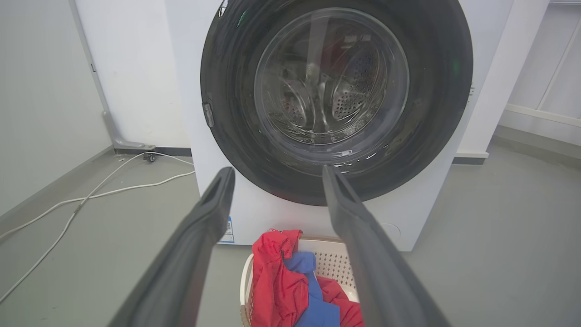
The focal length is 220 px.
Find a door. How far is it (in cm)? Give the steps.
Location: (435, 90)
Edges: (202, 102), (466, 102)
Apparent size = 466 - 202 = 264 px
Actual size: about 48.9 cm
Distance = focal length * actual size / apparent size = 220 * 48.9 / 264 = 40.8 cm
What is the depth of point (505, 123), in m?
1.433
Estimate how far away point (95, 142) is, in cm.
104.3
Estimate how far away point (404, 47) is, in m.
0.384
